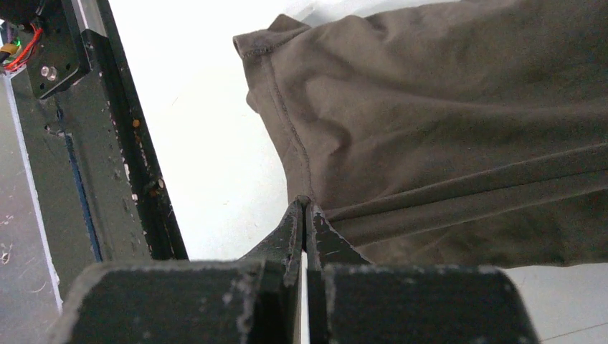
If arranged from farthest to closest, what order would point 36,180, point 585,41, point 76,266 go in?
point 36,180, point 76,266, point 585,41

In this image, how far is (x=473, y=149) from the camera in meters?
0.171

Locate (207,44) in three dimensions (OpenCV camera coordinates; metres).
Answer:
(-0.082, -0.107, 0.253)

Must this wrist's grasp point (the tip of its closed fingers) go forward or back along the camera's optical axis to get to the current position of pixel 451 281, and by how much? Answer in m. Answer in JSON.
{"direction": "back", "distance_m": 0.117}

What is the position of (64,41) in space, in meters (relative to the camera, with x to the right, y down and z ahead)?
(-0.235, -0.127, 0.295)

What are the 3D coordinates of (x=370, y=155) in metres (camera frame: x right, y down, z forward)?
(0.038, -0.010, 0.182)

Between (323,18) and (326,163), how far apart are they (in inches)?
4.37

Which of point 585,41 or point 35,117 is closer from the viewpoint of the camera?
point 585,41

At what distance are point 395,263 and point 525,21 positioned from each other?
0.505ft

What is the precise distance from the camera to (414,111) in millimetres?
176

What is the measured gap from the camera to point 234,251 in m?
0.239

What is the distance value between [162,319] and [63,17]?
0.384 meters

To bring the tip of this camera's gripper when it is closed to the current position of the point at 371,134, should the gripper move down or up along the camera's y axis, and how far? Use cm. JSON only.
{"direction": "up", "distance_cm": 4.0}

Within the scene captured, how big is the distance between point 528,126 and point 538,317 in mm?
108

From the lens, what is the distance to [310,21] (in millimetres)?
223

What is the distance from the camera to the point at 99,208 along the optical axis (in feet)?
0.929

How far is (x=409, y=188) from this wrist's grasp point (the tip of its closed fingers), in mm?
65

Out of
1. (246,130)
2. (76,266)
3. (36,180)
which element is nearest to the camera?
(246,130)

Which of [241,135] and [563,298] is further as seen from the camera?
[241,135]

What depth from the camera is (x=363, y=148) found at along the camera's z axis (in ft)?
0.600

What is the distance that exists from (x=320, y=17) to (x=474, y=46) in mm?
106

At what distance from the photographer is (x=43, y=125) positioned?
30.9 centimetres

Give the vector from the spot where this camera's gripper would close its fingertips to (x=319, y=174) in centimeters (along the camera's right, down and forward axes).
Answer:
(0.8, -1.6, 3.6)

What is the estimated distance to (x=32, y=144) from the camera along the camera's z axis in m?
0.314

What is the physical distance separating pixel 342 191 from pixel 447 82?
3.47 inches

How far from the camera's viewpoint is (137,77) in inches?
10.90

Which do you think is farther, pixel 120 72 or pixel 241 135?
pixel 120 72
